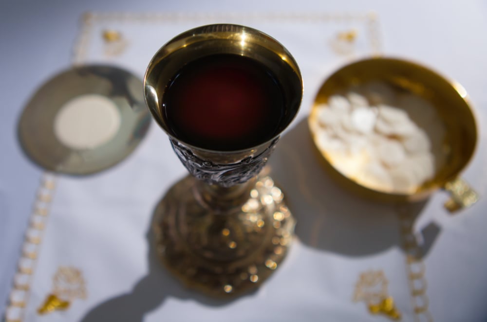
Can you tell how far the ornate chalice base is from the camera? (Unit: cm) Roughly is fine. 51
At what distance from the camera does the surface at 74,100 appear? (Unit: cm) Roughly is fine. 56
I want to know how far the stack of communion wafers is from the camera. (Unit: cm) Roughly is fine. 53
